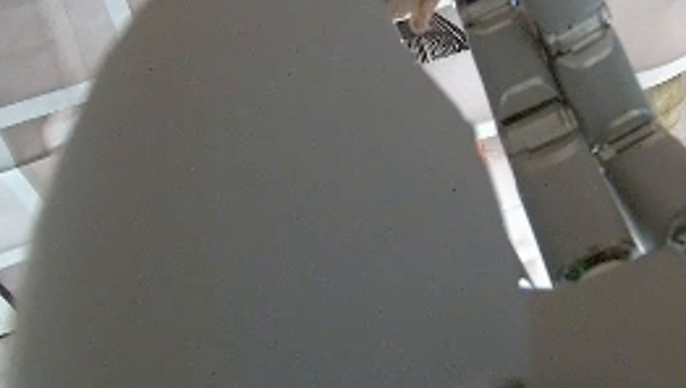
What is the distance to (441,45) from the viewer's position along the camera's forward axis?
1.856 feet

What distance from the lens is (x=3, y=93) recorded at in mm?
575

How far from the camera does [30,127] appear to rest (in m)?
0.588

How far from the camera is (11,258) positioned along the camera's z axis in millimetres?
669

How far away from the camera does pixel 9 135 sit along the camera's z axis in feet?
1.936

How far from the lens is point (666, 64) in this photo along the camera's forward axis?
56.7cm

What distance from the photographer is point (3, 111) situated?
581 mm
